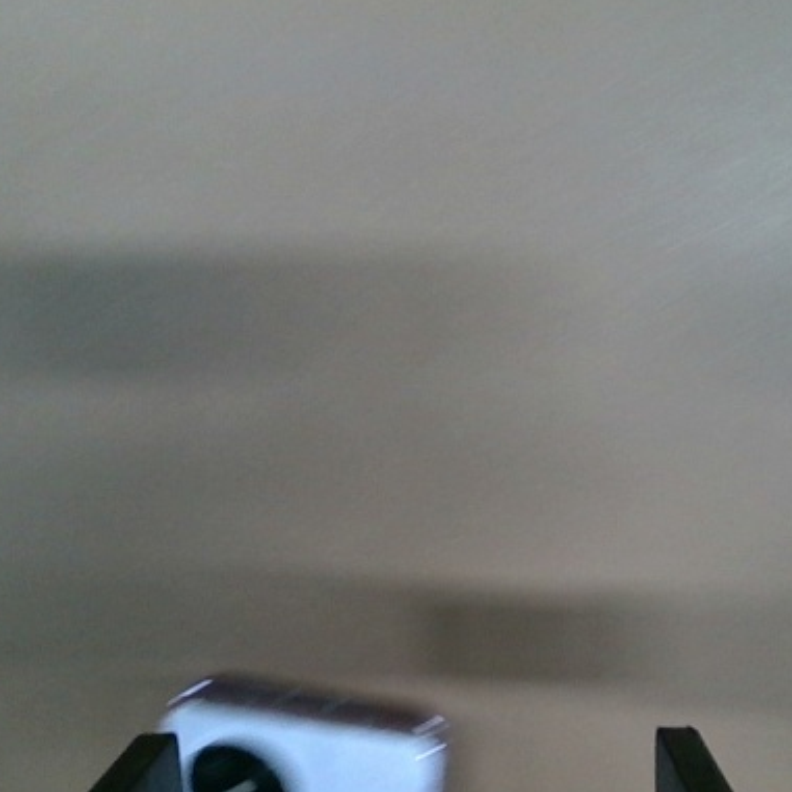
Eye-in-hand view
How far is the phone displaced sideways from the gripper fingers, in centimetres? 3.1 cm to the left
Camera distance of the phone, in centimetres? 21.3 cm
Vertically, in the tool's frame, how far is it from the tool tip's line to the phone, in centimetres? 3.6 cm down
